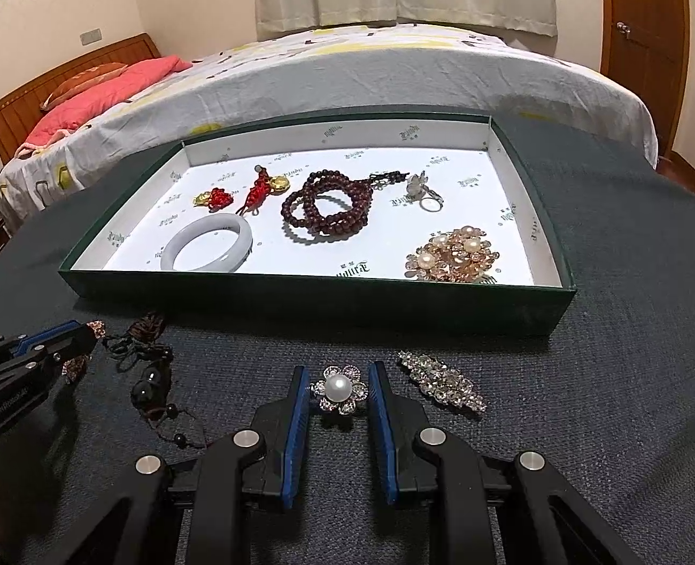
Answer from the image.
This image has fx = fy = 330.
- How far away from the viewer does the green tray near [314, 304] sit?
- That's 14.7 cm.
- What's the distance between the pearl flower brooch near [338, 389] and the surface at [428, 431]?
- approx 5.3 cm
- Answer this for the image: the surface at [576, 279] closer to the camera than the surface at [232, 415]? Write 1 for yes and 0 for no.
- 0
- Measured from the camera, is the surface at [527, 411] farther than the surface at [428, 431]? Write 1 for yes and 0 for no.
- 1
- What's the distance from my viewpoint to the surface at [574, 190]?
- Its depth is about 22.3 cm.
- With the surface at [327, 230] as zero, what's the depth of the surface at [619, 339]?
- Close to -7.6 cm.
